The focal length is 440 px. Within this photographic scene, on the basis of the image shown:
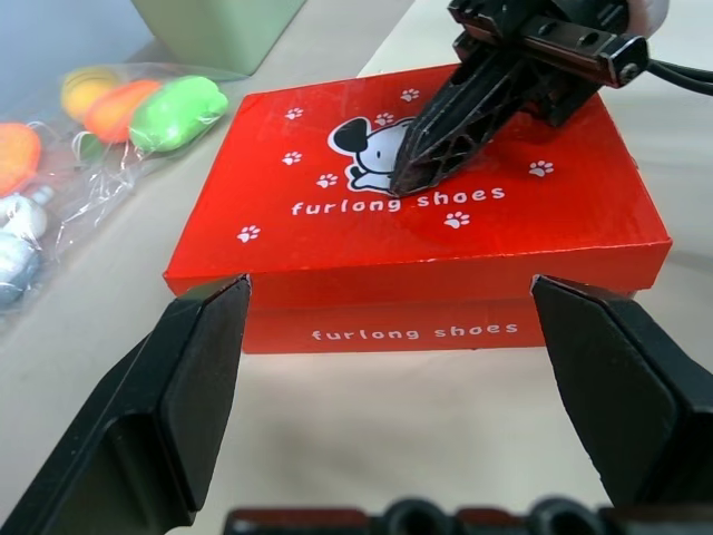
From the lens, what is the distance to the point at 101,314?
0.30 meters

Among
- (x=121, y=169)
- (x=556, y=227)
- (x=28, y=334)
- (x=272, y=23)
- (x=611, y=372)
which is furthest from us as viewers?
(x=272, y=23)

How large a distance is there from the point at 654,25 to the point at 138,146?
388mm

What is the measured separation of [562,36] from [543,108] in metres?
0.05

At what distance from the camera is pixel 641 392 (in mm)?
65

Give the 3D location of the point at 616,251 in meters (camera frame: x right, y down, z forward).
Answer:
(0.098, -0.007, 0.161)

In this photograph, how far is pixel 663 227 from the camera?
0.527 feet

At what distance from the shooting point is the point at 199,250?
0.20 m

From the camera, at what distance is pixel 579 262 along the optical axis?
0.546 ft

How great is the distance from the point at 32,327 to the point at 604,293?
1.159ft

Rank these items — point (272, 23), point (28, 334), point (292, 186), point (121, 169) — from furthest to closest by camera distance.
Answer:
point (272, 23) > point (121, 169) > point (28, 334) > point (292, 186)

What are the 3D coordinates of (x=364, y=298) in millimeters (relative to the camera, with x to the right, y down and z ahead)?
(5, 13, 193)

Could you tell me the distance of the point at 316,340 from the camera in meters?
0.23

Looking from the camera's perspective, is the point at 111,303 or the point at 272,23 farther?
the point at 272,23

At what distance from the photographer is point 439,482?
0.18 metres

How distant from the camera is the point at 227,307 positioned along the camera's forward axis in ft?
0.29

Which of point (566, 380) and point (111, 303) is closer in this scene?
point (566, 380)

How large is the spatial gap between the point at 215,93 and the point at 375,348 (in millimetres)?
314

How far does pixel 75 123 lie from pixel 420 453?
47.5 centimetres

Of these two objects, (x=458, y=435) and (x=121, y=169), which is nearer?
(x=458, y=435)

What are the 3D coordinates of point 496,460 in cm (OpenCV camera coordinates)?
(6.0, 8.2, 18.4)

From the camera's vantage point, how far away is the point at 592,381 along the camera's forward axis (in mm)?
78

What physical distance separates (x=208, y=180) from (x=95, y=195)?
18.8cm
